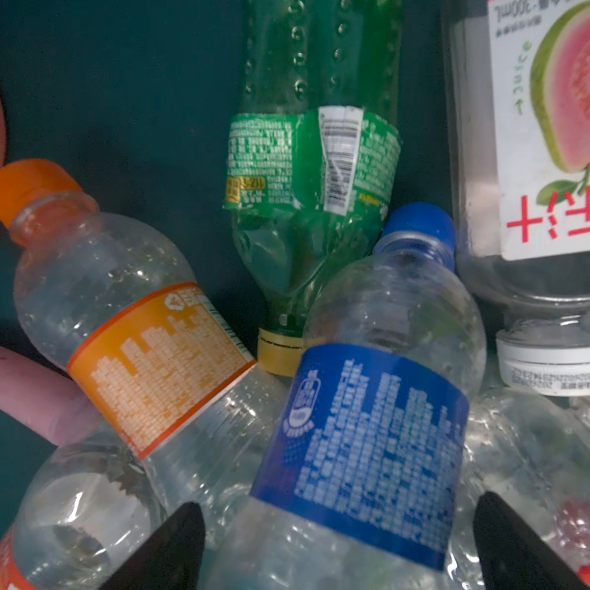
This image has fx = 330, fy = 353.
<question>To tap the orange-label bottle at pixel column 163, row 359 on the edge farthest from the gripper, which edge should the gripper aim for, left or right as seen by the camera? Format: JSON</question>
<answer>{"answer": "left"}</answer>
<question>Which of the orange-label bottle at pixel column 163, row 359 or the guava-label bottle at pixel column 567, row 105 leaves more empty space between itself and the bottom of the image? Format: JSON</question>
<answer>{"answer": "the guava-label bottle"}</answer>
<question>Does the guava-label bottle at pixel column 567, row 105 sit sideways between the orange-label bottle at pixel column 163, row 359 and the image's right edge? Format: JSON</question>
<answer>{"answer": "yes"}</answer>
